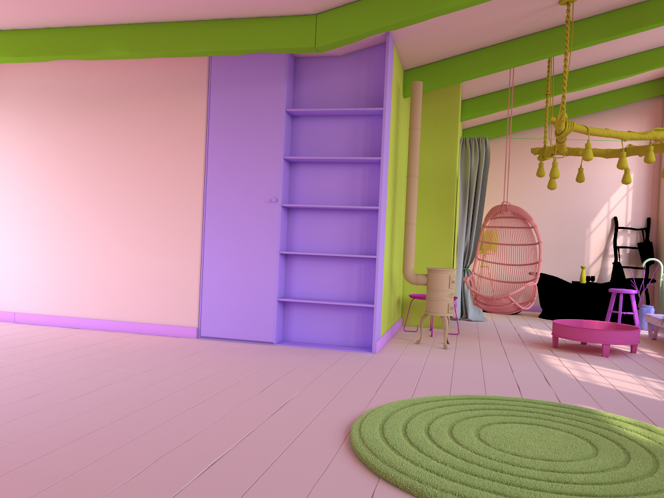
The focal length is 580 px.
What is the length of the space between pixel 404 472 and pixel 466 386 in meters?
2.00

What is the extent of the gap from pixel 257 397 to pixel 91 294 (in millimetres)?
3280

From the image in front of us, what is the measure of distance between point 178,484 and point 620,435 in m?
2.35

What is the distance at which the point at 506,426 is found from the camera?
318cm

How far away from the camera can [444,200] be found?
7.49 m

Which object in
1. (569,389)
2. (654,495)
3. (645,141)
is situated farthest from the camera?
(645,141)

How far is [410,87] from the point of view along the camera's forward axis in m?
6.62

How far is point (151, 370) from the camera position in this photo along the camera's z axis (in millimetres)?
4393

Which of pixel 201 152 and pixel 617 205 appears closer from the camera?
pixel 201 152

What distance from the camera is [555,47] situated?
626cm

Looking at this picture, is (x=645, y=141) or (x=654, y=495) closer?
(x=654, y=495)

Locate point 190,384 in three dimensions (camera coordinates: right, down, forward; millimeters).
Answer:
(-988, 901, 4030)

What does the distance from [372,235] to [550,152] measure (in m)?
2.42

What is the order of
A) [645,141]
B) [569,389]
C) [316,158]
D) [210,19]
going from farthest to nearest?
[645,141] > [316,158] > [210,19] > [569,389]

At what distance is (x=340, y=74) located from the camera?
580 centimetres

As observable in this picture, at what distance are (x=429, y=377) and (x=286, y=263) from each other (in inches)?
80.6

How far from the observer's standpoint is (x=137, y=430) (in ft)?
9.88

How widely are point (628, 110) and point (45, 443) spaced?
10291 millimetres

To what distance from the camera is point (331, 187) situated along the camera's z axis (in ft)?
19.1

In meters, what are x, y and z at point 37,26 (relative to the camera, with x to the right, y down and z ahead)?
(-2.74, -2.13, 5.35)

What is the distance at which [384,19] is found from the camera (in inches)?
183

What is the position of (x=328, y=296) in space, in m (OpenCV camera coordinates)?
(-0.04, 0.42, 5.84)

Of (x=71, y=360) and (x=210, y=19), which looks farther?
(x=210, y=19)
